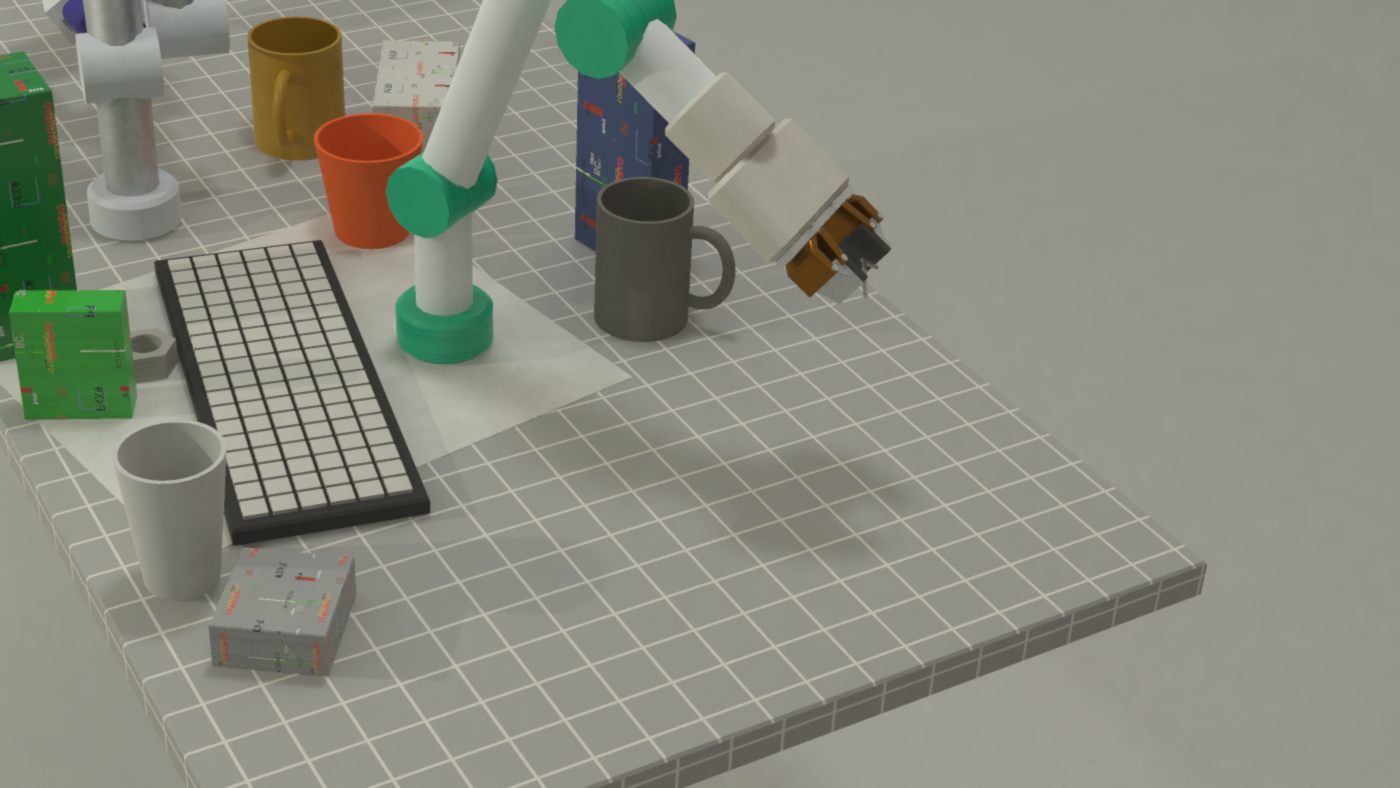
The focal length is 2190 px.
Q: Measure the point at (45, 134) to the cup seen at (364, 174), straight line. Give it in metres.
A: 0.26 metres
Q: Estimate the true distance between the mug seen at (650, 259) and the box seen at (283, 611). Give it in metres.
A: 0.43 metres
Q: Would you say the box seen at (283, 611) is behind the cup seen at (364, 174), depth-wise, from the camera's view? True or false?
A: false
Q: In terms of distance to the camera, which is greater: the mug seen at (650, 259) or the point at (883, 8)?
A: the point at (883, 8)
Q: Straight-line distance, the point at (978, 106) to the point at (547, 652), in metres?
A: 2.41 metres
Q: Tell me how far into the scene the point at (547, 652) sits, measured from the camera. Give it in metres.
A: 1.34 metres
